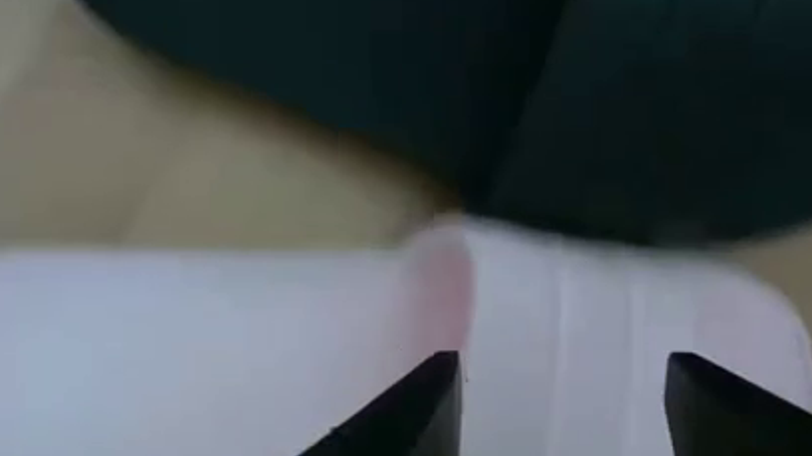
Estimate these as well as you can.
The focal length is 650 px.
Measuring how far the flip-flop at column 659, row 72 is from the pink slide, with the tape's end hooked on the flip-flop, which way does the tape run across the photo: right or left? left
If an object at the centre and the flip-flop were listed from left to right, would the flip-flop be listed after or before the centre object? after
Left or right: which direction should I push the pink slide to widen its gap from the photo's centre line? left
